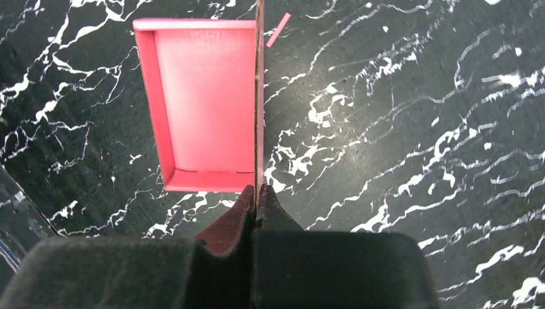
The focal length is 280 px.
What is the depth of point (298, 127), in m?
0.281
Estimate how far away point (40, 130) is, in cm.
29.3
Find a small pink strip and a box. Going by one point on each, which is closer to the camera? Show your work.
Small pink strip: at (281, 26), depth: about 26.2 cm
Box: at (197, 53), depth: about 18.8 cm
Depths: 18.8 < 26.2
Closer: box
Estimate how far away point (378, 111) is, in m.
0.274
